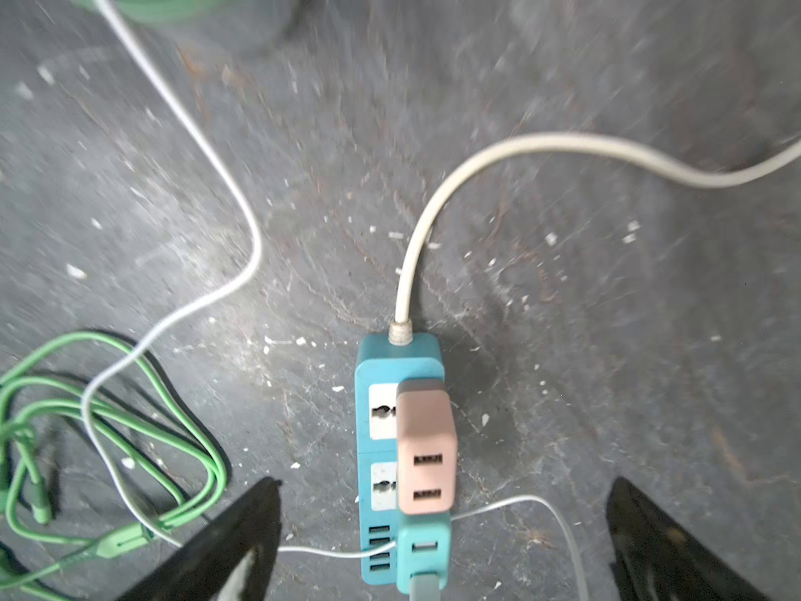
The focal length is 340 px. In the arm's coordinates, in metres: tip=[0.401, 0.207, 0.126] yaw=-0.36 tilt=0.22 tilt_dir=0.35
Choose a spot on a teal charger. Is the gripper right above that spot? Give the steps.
Teal charger: pixel (423, 552)
Where the gripper would land: (419, 324)
Offset right in the picture ≈ -0.005 m
Offset up in the picture ≈ -0.078 m
Picture right, in the arm's axes = (cos(yaw), sin(yaw)) = (cos(-0.36), sin(-0.36)) = (0.936, -0.352)
Picture up, in the arm's axes = (-sin(yaw), cos(yaw)) = (0.352, 0.936)
Move = offset right × picture right + offset up × picture up = -0.005 × (0.936, -0.352) + (-0.078) × (0.352, 0.936) = (-0.032, -0.071) m
Target = tip + move = (0.401, 0.207) + (-0.032, -0.071) = (0.369, 0.136) m
Distance to move = √((-0.032)² + (-0.071)²) = 0.078 m
Lined up (within 0.02 m)? 0.078 ≥ 0.02, so no
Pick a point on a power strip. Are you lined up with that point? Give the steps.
Power strip: pixel (398, 353)
Where the gripper would land: (419, 324)
Offset right in the picture ≈ -0.013 m
Offset up in the picture ≈ -0.004 m
Picture right, in the arm's axes = (cos(yaw), sin(yaw)) = (cos(-0.36), sin(-0.36)) = (0.936, -0.352)
Picture up, in the arm's axes = (-sin(yaw), cos(yaw)) = (0.352, 0.936)
Move = offset right × picture right + offset up × picture up = -0.013 × (0.936, -0.352) + (-0.004) × (0.352, 0.936) = (-0.014, 0.001) m
Target = tip + move = (0.401, 0.207) + (-0.014, 0.001) = (0.387, 0.208) m
Distance to move = √((-0.014)² + 0.001²) = 0.014 m
Lined up (within 0.02 m)? 0.014 < 0.02, so yes
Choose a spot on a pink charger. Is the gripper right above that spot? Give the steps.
Pink charger: pixel (425, 448)
Where the gripper would land: (419, 324)
Offset right in the picture ≈ -0.004 m
Offset up in the picture ≈ -0.022 m
Picture right, in the arm's axes = (cos(yaw), sin(yaw)) = (cos(-0.36), sin(-0.36)) = (0.936, -0.352)
Picture up, in the arm's axes = (-sin(yaw), cos(yaw)) = (0.352, 0.936)
Move = offset right × picture right + offset up × picture up = -0.004 × (0.936, -0.352) + (-0.022) × (0.352, 0.936) = (-0.011, -0.019) m
Target = tip + move = (0.401, 0.207) + (-0.011, -0.019) = (0.390, 0.188) m
Distance to move = √((-0.011)² + (-0.019)²) = 0.022 m
Lined up (within 0.02 m)? 0.022 ≥ 0.02, so no
